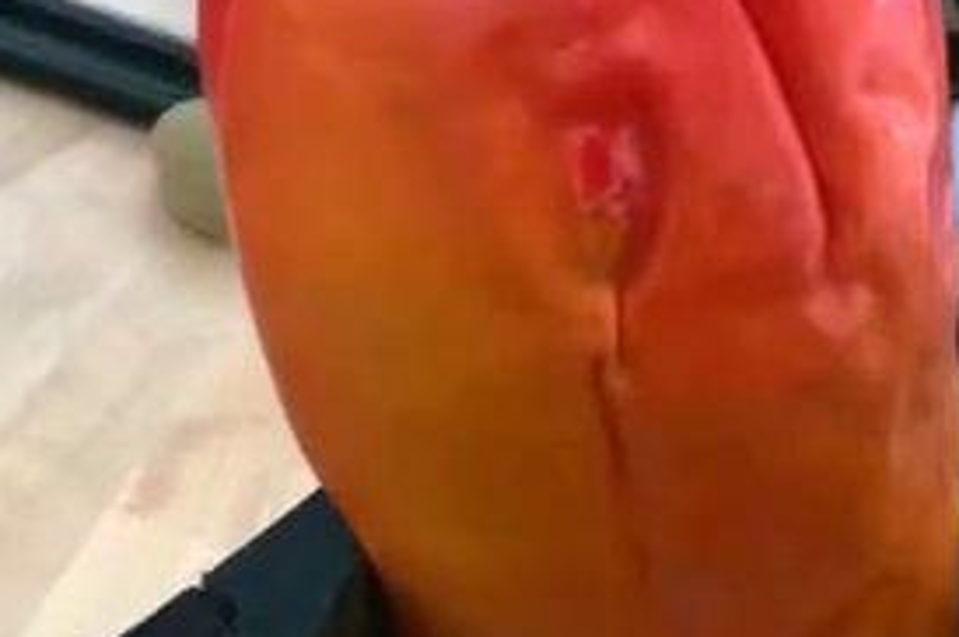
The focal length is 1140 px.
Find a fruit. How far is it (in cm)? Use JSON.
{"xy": [586, 243], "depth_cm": 6.8}
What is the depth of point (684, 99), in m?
0.067
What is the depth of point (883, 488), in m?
0.075
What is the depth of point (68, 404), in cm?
41.1
